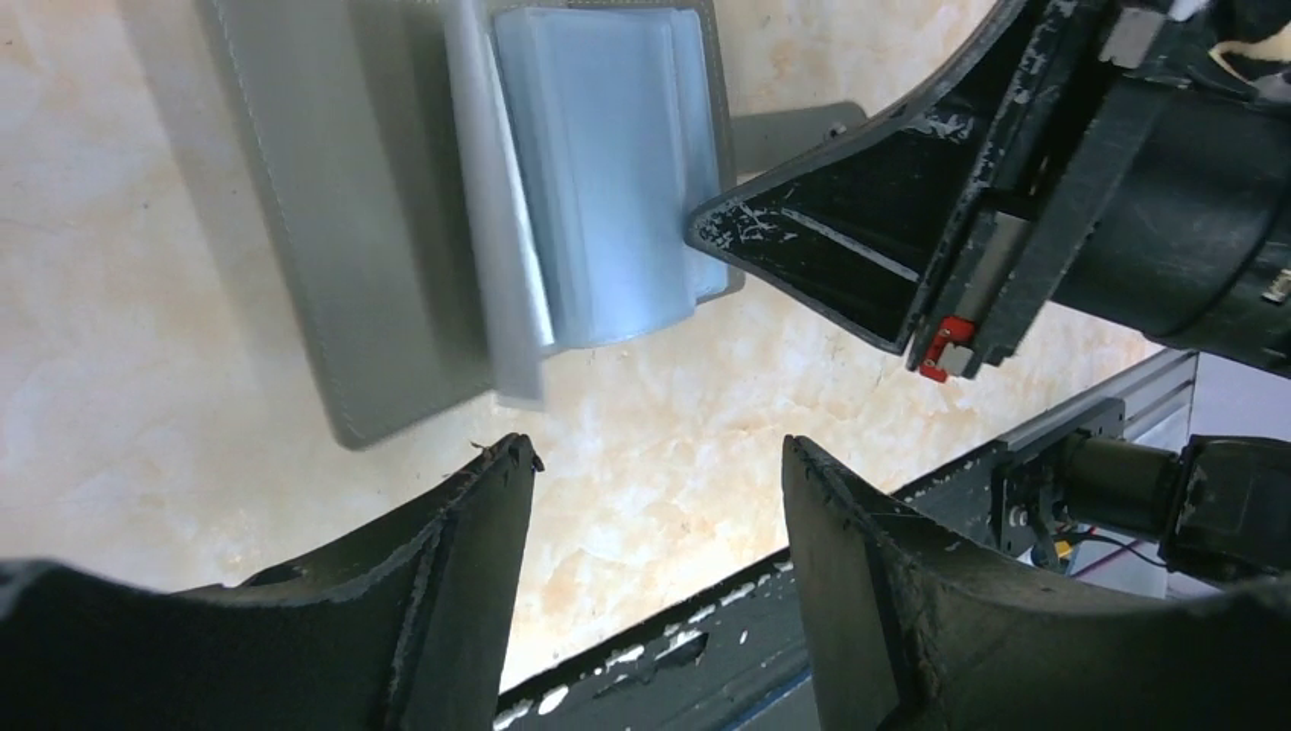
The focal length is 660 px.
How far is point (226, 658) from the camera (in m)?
0.048
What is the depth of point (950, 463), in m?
0.386
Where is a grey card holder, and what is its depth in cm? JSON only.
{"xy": [334, 61], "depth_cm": 16.2}
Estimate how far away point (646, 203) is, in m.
0.206
